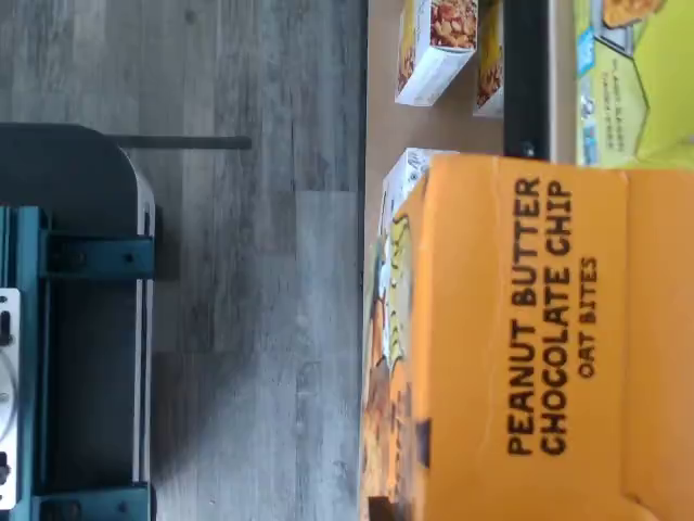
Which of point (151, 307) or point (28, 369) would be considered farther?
point (151, 307)

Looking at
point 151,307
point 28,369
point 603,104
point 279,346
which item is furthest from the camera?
point 279,346

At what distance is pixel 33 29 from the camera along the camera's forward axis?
99.7cm

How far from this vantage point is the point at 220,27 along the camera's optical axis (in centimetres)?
103.7

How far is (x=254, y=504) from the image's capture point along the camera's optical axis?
0.975m

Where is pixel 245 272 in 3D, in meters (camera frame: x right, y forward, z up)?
(-0.171, 1.006, -0.001)

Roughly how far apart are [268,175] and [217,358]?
294mm

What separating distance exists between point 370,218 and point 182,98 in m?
0.350

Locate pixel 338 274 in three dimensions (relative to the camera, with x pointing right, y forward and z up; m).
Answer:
(-0.027, 1.029, -0.002)

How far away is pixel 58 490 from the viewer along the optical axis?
610mm

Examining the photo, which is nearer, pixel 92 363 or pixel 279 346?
pixel 92 363

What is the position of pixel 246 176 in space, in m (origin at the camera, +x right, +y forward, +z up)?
(-0.171, 1.019, 0.150)

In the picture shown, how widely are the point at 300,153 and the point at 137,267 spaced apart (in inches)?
18.08

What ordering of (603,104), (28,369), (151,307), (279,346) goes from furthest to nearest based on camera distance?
(279,346)
(151,307)
(28,369)
(603,104)

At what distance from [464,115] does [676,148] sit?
0.791 m

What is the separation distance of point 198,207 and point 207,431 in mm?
337

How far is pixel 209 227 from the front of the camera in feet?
3.294

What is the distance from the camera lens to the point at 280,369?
3.282 feet

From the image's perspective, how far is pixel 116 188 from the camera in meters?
0.663

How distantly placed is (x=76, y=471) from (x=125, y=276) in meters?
0.192

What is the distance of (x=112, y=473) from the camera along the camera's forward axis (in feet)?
2.082

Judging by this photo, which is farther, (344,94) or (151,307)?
(344,94)

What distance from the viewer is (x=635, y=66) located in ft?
0.849
